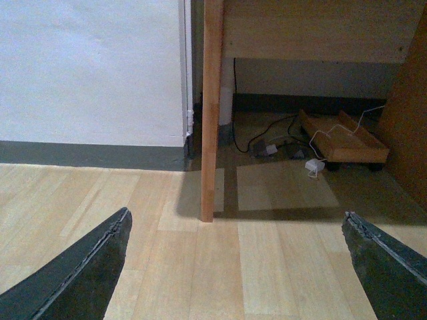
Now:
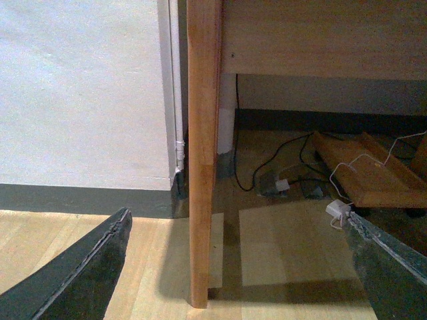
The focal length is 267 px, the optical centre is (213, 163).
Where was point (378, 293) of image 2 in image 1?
on the gripper
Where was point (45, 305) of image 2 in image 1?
on the gripper
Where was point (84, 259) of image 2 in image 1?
on the gripper
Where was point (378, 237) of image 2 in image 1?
on the gripper
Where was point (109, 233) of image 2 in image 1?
on the gripper
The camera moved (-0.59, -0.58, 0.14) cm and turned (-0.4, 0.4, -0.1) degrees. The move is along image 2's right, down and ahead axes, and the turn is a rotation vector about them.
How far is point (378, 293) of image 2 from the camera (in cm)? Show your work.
Same point in image 1: it moves with the camera, so can't triangulate
Estimated depth ≈ 8.3 cm
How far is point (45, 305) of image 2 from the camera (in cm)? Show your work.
Same point in image 1: it moves with the camera, so can't triangulate
Estimated depth ≈ 5.8 cm
